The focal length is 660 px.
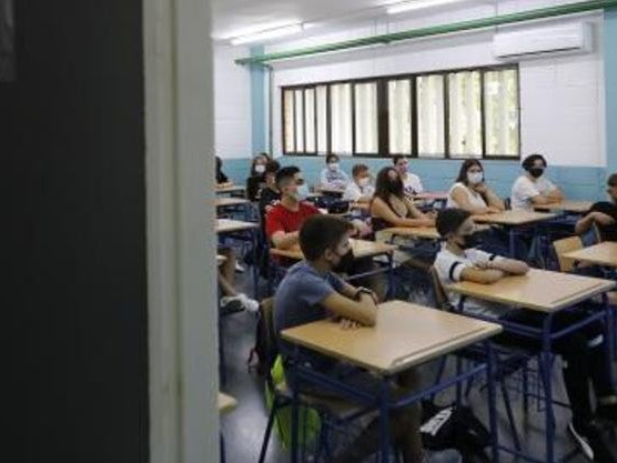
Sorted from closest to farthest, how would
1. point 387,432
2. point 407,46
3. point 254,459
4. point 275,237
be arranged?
point 387,432 < point 254,459 < point 275,237 < point 407,46

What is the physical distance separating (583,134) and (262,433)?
5514 mm

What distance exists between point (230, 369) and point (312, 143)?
693 cm

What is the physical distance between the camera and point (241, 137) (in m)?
11.3

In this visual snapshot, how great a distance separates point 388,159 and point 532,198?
9.30 ft

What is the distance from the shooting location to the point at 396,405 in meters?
2.31

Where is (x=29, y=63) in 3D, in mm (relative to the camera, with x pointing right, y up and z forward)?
(-306, 184, 684)

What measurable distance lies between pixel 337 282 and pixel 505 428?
1241mm

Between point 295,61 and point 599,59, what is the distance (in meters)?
4.74

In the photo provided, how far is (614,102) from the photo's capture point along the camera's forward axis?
7.01 meters

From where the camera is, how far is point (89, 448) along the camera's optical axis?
0.78 m

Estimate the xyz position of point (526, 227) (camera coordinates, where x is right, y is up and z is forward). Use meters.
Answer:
(2.04, 0.06, 6.57)

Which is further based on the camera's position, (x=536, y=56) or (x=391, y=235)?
(x=536, y=56)

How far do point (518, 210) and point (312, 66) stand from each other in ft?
15.7

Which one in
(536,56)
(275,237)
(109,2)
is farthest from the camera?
(536,56)

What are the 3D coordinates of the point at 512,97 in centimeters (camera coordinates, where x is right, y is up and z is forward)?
(240, 162, 812)

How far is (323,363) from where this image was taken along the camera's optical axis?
265 centimetres

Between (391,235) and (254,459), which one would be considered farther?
(391,235)

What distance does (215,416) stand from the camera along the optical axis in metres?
0.91

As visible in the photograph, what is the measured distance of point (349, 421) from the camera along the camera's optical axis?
2448 millimetres

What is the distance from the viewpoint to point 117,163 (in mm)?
773

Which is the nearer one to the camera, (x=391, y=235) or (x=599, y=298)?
(x=599, y=298)

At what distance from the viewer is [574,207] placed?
22.7ft
